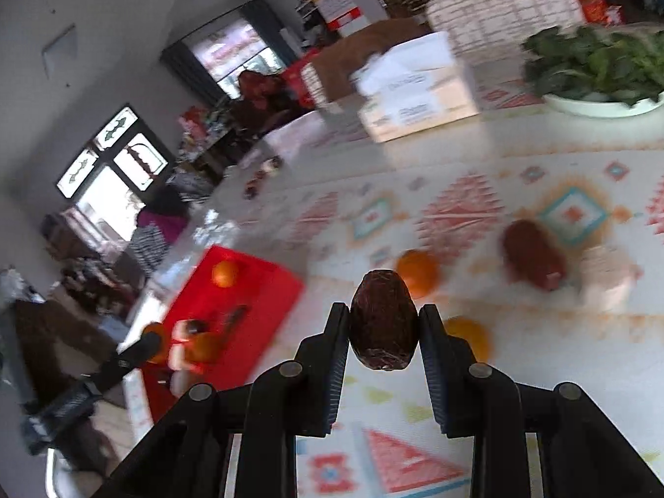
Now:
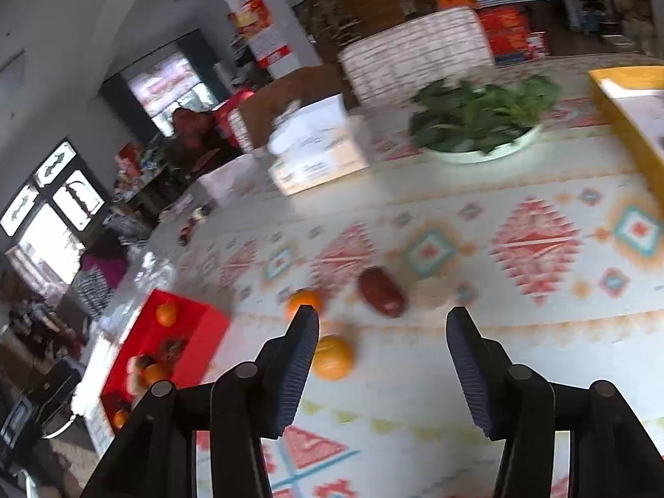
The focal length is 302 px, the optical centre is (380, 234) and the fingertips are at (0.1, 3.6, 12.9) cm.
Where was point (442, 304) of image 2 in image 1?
[614, 281]
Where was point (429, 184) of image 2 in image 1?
[557, 136]
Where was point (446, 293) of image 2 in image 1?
[621, 267]
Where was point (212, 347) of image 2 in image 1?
[278, 317]
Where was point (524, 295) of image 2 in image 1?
out of view
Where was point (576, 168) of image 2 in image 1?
out of view
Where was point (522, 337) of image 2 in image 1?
out of view
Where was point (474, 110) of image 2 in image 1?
[604, 59]
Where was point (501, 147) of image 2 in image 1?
[641, 102]
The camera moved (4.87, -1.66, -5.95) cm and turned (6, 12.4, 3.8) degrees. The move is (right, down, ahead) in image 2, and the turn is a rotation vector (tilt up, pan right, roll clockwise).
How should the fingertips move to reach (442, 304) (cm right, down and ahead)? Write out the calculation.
Same point in image 1: (614, 281)
Lens distortion: too large to triangulate
Estimated depth ≈ 18.1 cm
Right of the camera = (x − centre x) × depth ÷ focal length = (442 − 380) × 18.1 ÷ 302 = 3.7 cm
Down from the camera = (y − centre y) × depth ÷ focal length = (304 − 234) × 18.1 ÷ 302 = 4.2 cm
Offset = (right, down, depth) − fingertips = (3.7, 4.2, 18.1) − (0.1, 3.6, 12.9) = (3.6, 0.6, 5.2) cm
Would the fingertips close on that exact spot? no
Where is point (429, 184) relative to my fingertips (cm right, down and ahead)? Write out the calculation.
Same point in image 1: (557, 136)
Lens distortion: too large to triangulate
Estimated depth ≈ 32.4 cm
Right of the camera = (x − centre x) × depth ÷ focal length = (429 − 380) × 32.4 ÷ 302 = 5.3 cm
Down from the camera = (y − centre y) × depth ÷ focal length = (184 − 234) × 32.4 ÷ 302 = -5.4 cm
Offset = (right, down, depth) − fingertips = (5.3, -5.4, 32.4) − (0.1, 3.6, 12.9) = (5.2, -9.0, 19.5) cm
Would the fingertips close on that exact spot? no
